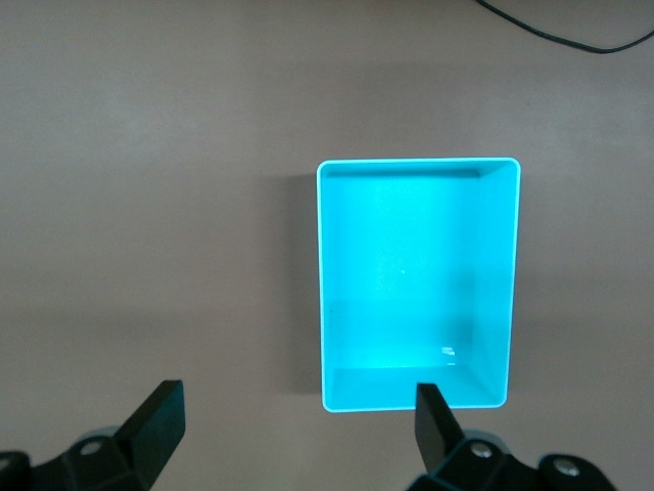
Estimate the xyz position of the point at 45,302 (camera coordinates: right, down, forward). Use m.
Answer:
(-0.412, 0.080, 0.568)

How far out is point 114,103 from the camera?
1.730 feet

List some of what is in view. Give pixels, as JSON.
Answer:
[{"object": "bin", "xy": [417, 170]}]

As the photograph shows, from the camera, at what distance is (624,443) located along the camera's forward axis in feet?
1.988

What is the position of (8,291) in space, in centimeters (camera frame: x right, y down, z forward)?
(-46.2, 6.3, 56.4)

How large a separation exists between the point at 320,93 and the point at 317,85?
11 mm

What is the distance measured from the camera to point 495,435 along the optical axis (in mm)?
605

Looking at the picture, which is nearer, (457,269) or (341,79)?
(341,79)

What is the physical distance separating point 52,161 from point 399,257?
49.7 cm

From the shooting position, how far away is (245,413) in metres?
0.598

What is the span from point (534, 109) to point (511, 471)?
0.546 meters

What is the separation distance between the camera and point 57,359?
58.1 cm

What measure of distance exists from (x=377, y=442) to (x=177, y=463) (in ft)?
1.028

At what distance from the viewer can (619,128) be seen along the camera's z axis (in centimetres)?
53.6

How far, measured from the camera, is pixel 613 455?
609 mm

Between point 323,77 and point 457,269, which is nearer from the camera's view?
point 323,77

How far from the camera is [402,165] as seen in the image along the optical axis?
0.478 meters
